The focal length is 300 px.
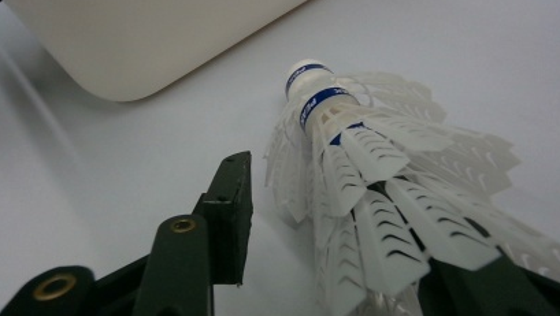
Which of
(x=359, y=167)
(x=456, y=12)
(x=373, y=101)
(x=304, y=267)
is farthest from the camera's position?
(x=456, y=12)

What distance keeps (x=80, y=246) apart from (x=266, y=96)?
11.6 centimetres

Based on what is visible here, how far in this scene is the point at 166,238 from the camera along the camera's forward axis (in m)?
0.062

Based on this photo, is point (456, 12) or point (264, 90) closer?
point (264, 90)

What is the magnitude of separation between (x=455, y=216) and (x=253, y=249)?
74 mm

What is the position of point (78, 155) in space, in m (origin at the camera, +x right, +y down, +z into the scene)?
(-0.109, -0.001, 0.159)

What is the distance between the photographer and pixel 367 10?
21.5 cm

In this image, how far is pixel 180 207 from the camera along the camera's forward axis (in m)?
0.132

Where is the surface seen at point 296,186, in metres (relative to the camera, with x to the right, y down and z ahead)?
(0.007, 0.012, 0.124)

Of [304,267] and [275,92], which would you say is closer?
[304,267]

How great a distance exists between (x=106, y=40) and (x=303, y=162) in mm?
114

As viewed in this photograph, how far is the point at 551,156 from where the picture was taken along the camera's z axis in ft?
0.414

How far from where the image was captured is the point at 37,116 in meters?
0.183

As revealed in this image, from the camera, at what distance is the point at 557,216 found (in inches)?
4.36

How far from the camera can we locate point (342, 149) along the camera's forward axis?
0.297ft

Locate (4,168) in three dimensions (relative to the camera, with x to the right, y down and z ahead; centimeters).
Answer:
(-15.0, 0.6, 15.9)

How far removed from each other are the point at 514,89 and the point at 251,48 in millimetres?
153

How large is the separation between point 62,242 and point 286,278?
0.099 metres

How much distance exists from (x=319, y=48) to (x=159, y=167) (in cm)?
12.3

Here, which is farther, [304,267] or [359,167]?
[304,267]

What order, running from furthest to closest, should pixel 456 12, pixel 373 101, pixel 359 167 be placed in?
pixel 456 12, pixel 373 101, pixel 359 167

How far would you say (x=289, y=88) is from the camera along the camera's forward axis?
0.154m

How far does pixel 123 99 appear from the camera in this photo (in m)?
0.172
